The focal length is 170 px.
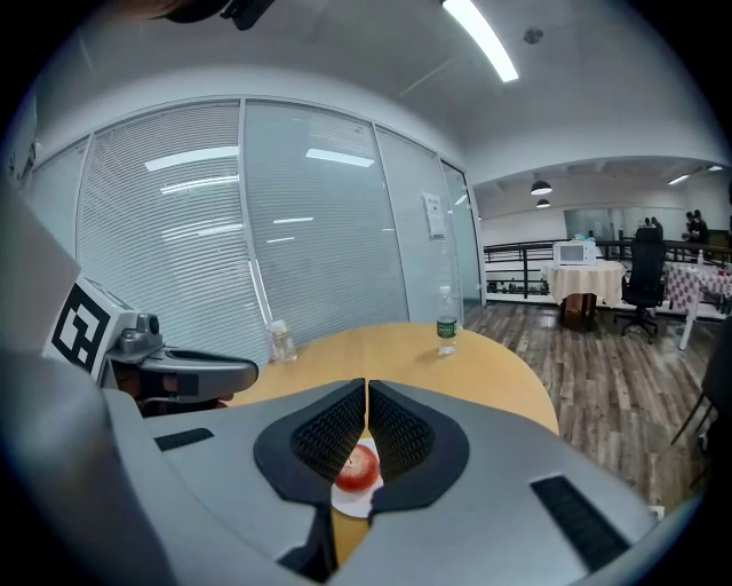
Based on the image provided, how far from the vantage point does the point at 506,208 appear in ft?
10.339

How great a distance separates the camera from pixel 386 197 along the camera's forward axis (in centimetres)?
128.7

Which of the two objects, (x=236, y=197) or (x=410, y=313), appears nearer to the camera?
(x=236, y=197)

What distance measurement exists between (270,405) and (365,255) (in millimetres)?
1182

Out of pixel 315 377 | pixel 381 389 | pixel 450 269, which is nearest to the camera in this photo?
pixel 381 389

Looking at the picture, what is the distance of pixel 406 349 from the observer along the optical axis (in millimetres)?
632

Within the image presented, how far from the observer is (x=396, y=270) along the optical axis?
54.59 inches

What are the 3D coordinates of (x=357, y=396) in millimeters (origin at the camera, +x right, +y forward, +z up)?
(-6, 95, -62)

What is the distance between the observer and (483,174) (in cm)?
218.0

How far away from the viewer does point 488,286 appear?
2957mm

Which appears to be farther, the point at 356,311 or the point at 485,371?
the point at 356,311

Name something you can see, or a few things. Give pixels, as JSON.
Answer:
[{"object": "apple", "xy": [357, 466]}]

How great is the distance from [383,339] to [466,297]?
2.122 metres

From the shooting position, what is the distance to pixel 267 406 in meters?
0.063

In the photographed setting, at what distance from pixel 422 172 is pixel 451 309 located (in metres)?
1.757

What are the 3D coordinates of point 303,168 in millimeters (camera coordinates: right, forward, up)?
(-393, 895, 773)

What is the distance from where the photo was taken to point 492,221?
3.588 meters

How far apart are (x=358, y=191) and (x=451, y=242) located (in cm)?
134.7
